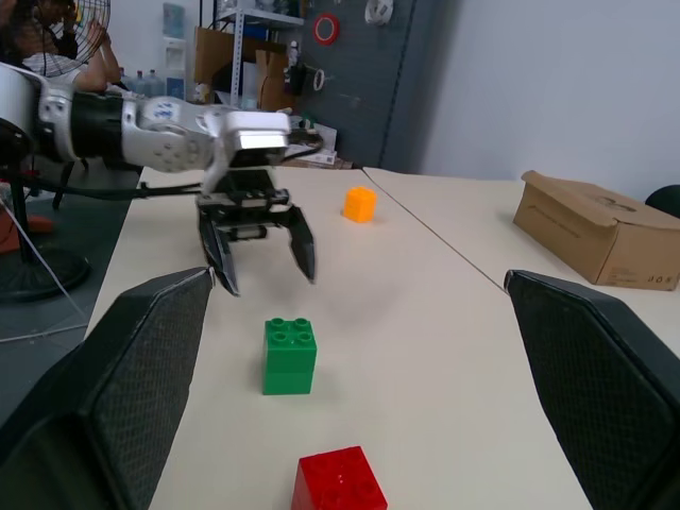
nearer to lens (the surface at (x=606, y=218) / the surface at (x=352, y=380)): the surface at (x=352, y=380)
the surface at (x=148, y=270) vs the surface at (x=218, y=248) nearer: the surface at (x=218, y=248)
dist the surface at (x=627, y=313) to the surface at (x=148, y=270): 36.9 centimetres
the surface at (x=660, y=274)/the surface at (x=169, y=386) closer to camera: the surface at (x=169, y=386)
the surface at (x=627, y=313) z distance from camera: 7.0 centimetres
